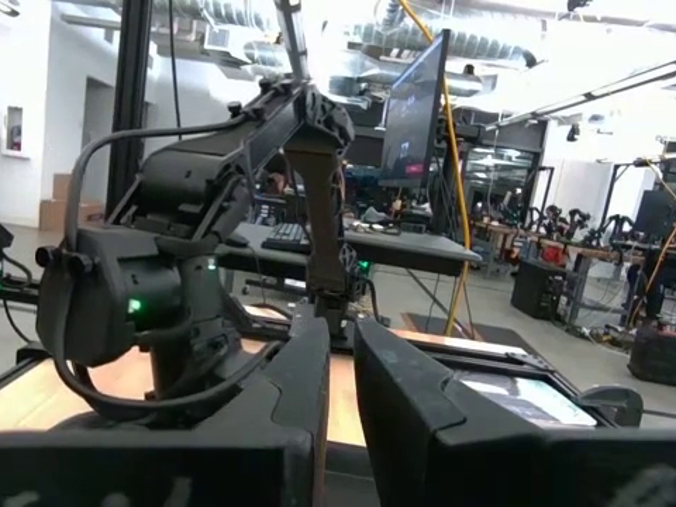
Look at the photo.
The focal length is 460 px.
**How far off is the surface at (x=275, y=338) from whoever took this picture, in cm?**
73 centimeters from the camera.

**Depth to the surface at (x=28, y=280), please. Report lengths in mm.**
It's 749 millimeters away.

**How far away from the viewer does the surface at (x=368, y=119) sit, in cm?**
I'd say 483 centimeters.

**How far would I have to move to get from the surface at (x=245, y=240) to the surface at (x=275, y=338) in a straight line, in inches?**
Around 20 inches.

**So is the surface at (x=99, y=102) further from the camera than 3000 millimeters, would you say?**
yes

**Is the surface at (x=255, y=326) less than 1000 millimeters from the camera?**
yes

